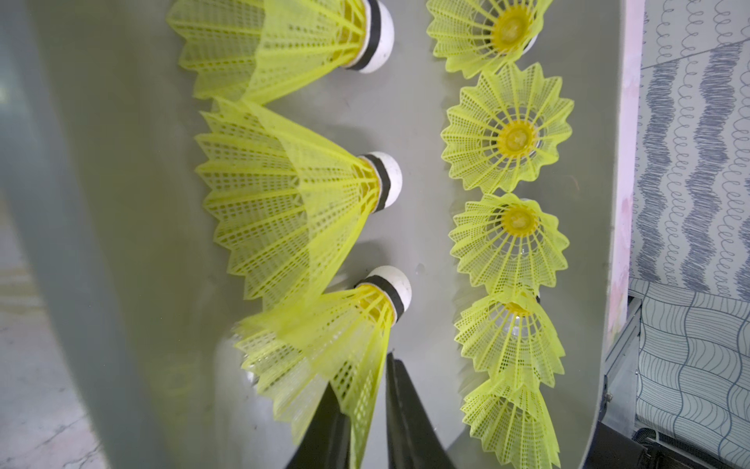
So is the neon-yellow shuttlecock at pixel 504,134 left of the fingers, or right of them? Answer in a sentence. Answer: Measured against the claw, the neon-yellow shuttlecock at pixel 504,134 lies right.
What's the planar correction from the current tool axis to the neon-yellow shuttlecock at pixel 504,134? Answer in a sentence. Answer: The alignment correction needed for the neon-yellow shuttlecock at pixel 504,134 in the gripper's own frame is 87 mm to the right and 62 mm up.
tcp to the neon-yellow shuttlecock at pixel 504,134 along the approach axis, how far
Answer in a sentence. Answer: The remaining forward travel before the fingers are even with the neon-yellow shuttlecock at pixel 504,134 is 114 mm.
